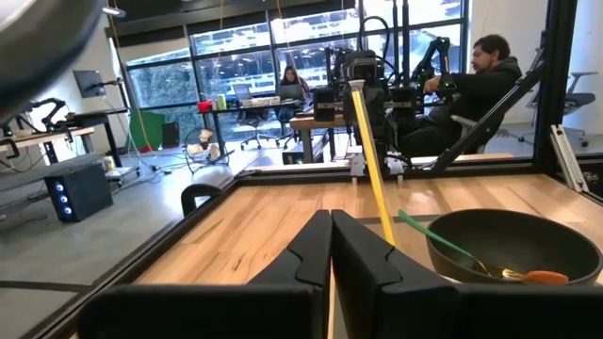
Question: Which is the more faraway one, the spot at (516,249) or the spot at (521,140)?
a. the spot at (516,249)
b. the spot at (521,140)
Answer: b

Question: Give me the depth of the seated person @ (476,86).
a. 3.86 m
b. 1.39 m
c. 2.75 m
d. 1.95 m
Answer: d

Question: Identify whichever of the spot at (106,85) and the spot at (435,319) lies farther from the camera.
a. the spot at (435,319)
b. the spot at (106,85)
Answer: b

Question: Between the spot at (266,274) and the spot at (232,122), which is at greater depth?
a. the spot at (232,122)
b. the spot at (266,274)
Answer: a

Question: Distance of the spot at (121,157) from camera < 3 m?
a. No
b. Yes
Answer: a

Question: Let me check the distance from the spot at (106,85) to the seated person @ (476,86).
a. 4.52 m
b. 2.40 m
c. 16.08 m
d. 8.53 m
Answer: a

